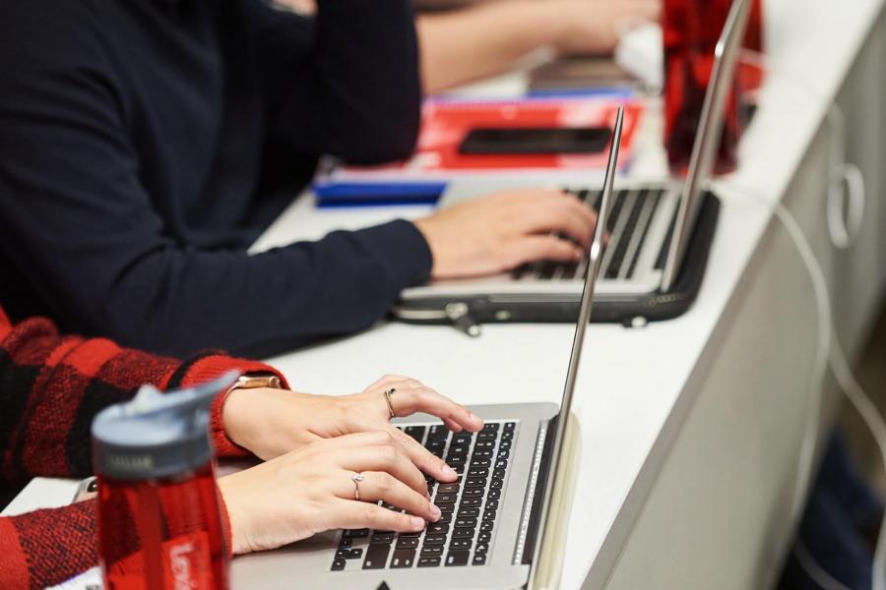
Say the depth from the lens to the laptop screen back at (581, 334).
121 centimetres
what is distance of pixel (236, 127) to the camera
186 centimetres
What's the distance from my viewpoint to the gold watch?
137 centimetres
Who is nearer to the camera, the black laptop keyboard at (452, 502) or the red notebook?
the black laptop keyboard
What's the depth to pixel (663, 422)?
138 centimetres
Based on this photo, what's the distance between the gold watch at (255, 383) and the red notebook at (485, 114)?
70 centimetres
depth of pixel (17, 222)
148 centimetres
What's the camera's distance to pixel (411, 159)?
193 centimetres
